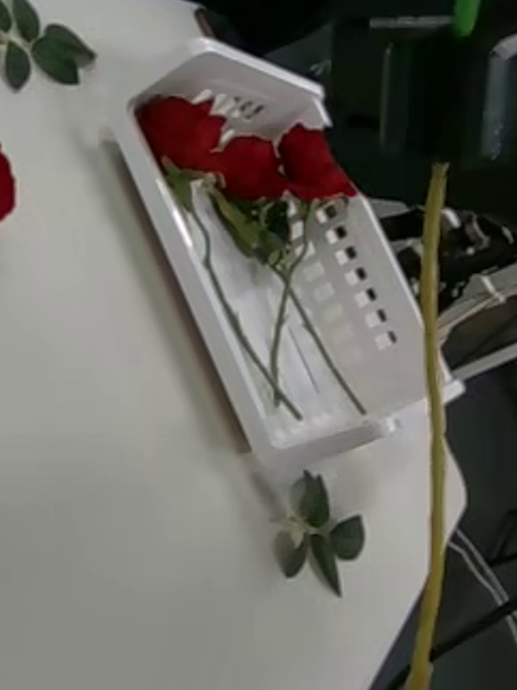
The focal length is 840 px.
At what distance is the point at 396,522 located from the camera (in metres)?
0.900

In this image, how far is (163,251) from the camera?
2.451ft

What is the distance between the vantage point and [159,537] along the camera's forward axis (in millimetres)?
579

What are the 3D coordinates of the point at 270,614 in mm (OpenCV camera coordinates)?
(9, 209, 645)

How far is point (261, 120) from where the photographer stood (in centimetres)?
88.0

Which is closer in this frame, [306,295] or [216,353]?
[216,353]

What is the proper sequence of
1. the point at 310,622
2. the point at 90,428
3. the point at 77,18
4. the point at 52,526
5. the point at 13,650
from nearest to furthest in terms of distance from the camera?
the point at 13,650
the point at 52,526
the point at 90,428
the point at 310,622
the point at 77,18

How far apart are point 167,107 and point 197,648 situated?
436mm

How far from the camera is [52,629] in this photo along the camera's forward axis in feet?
1.537

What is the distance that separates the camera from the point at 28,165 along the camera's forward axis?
0.640 meters

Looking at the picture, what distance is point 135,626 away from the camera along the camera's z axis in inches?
20.56

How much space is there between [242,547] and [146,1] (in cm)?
63.6

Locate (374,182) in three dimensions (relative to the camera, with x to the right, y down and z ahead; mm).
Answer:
(31, -44, 232)

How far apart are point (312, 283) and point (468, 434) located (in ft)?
9.222

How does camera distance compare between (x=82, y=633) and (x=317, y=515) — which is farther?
(x=317, y=515)

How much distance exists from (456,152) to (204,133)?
58.4 cm

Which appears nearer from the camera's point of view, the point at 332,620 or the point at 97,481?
the point at 97,481

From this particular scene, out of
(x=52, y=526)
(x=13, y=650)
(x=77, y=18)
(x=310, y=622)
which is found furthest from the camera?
(x=77, y=18)

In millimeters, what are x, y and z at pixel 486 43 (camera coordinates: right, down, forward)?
(40, -54, 153)

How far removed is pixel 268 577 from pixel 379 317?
34.1cm

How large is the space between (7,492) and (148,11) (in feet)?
2.138

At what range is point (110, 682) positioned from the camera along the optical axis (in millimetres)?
487

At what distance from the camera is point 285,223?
0.868 metres
